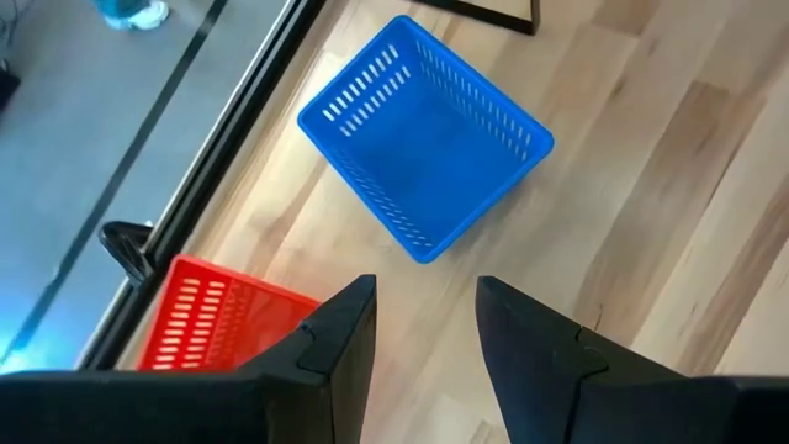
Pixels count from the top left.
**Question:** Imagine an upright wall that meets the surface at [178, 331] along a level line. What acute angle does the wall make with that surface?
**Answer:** About 15 deg

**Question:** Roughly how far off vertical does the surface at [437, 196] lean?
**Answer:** About 87 deg

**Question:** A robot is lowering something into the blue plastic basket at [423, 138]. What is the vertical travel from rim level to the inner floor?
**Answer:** About 6 cm

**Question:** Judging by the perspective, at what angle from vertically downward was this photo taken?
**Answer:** About 22 deg

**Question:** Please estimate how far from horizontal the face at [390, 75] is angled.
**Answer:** About 81 deg

